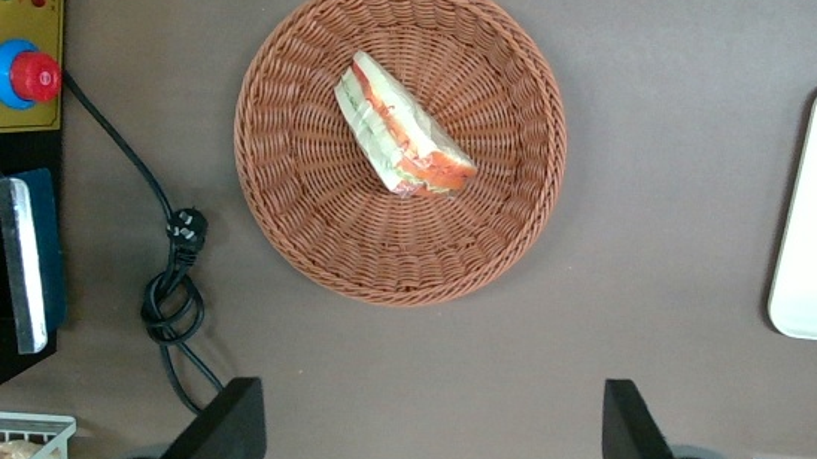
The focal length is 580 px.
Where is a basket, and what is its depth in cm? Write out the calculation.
Location: (289, 212)
Edges: (234, 140), (565, 140)
Span in the image = 565 - 234 = 331 px
Real span ≈ 29.2 cm
Depth = focal length · real span / span in the image = 580 · 29.2 / 331 = 51.2 cm
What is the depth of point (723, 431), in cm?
61.8
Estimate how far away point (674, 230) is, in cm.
58.2
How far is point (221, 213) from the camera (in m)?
0.57
